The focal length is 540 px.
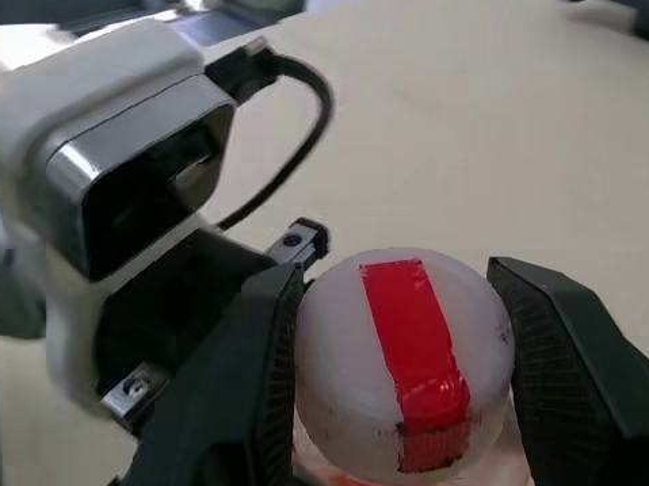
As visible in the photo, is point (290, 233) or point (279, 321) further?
point (290, 233)

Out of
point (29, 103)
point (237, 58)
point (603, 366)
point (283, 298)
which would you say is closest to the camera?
point (603, 366)

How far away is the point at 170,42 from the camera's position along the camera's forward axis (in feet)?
0.40

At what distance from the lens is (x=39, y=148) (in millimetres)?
106

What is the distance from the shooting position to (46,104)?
4.21 inches

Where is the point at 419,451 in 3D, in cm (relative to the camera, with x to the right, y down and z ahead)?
(1.4, 3.1, 8.0)

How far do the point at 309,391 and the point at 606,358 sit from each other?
4.2 centimetres

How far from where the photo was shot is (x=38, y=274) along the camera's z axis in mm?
145

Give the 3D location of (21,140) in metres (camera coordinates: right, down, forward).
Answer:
(-0.059, -0.020, 0.104)

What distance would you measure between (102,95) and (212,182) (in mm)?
43

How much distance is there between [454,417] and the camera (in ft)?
0.25

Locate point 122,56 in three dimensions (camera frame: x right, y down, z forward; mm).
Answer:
(-44, -41, 117)

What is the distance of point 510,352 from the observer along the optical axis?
0.268 ft

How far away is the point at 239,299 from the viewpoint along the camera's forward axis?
8.3 cm

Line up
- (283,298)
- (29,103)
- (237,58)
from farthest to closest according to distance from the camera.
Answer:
(237,58) → (29,103) → (283,298)

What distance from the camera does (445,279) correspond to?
9.2 centimetres

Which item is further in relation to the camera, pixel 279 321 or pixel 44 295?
pixel 44 295

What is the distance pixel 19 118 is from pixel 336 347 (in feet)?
0.25

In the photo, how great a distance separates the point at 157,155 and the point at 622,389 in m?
0.10

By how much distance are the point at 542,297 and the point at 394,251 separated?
29mm

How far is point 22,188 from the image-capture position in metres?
0.11

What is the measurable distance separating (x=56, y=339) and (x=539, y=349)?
0.14 meters

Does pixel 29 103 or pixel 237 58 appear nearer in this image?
pixel 29 103
